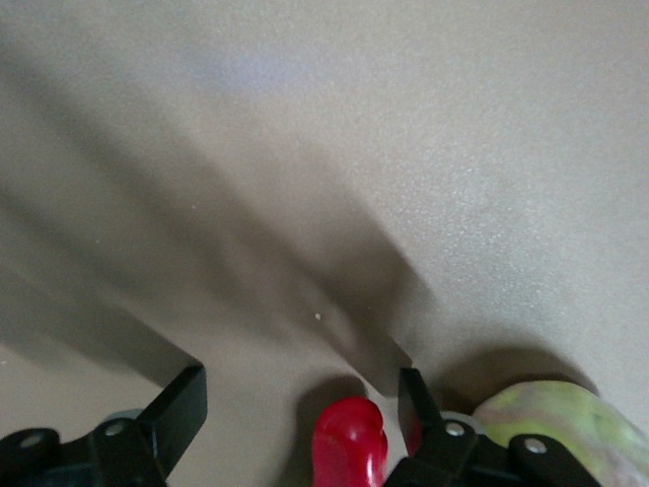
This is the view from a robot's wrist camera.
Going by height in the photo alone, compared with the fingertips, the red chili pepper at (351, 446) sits lower.
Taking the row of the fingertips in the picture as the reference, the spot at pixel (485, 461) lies below it.
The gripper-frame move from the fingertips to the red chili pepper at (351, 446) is 2 cm to the right, 0 cm down and 3 cm back.
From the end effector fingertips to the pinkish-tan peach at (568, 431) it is 10 cm.
